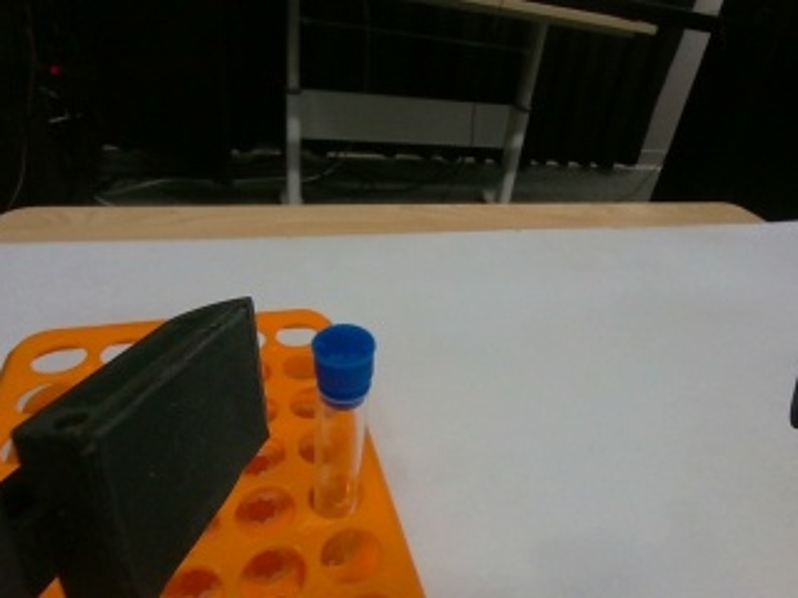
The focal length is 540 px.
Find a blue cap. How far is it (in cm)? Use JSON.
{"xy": [342, 345], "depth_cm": 14.4}
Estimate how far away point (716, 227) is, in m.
0.60
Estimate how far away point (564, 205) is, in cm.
62.4
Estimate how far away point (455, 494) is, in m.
0.25
